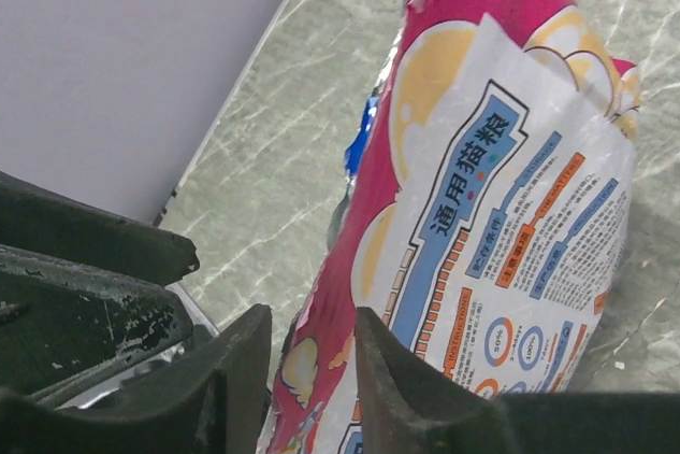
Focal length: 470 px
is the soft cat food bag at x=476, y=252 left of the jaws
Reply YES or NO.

NO

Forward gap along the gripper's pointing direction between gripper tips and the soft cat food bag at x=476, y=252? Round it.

Estimated 5 cm.

